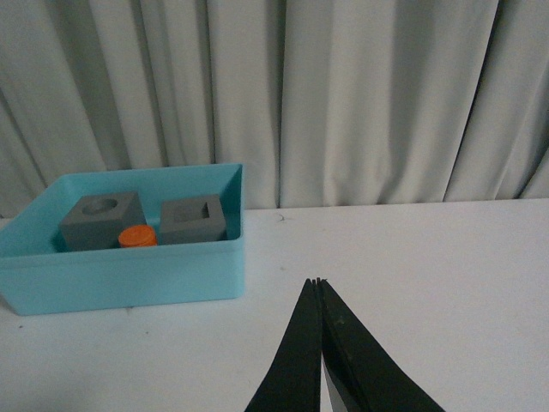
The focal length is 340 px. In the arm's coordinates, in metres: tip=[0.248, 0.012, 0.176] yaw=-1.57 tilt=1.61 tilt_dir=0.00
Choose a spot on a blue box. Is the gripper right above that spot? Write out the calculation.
Blue box: pixel (27, 287)
Where the gripper would land: below the image
Offset right in the image ≈ -0.318 m
Offset up in the image ≈ 0.243 m
Image right, in the arm's axes = (cos(yaw), sin(yaw)) = (cos(-1.57), sin(-1.57)) = (0.001, -1.000)
Image up, in the arm's axes = (-sin(yaw), cos(yaw)) = (1.000, 0.001)
Move = offset right × image right + offset up × image up = -0.318 × (0.001, -1.000) + 0.243 × (1.000, 0.001) = (0.243, 0.318) m
New position = tip + move = (0.248, 0.012) + (0.243, 0.318) = (0.491, 0.330) m
Length of the move = √(0.243² + 0.318²) = 0.400 m
Lined up (within 0.02 m)? 0.400 ≥ 0.02, so no
